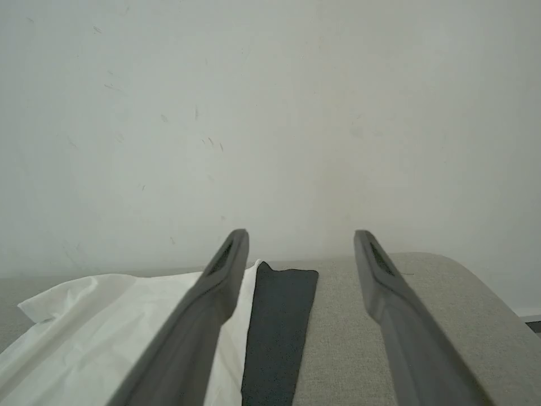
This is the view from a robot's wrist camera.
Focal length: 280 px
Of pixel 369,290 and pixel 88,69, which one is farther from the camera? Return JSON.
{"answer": "pixel 88,69"}

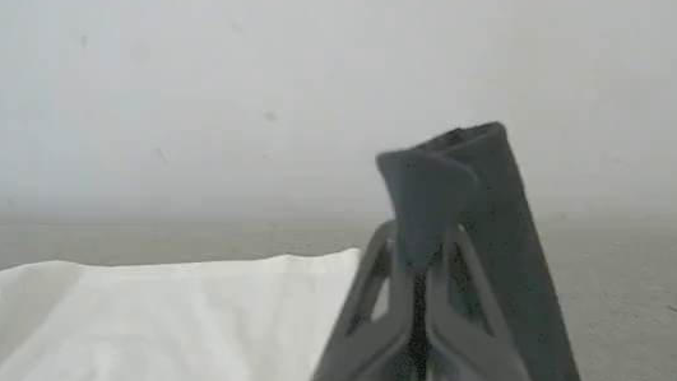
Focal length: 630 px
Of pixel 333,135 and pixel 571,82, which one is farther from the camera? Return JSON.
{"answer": "pixel 333,135"}

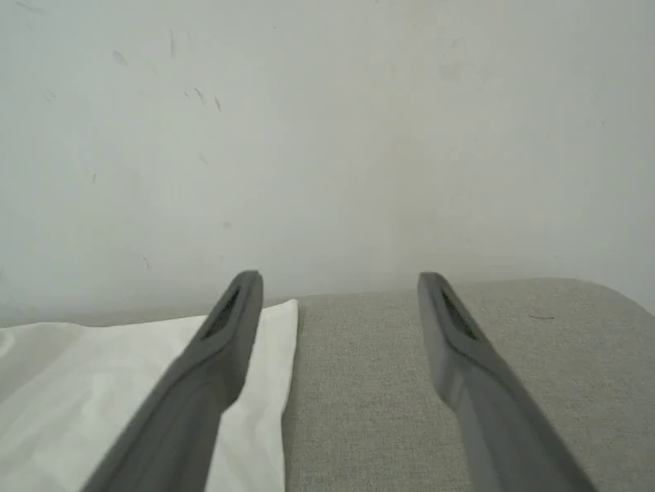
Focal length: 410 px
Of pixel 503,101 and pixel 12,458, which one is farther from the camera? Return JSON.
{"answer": "pixel 503,101"}

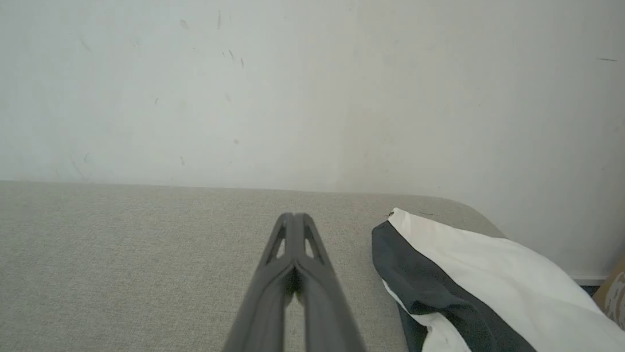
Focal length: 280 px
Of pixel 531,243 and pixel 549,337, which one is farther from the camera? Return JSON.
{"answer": "pixel 531,243"}

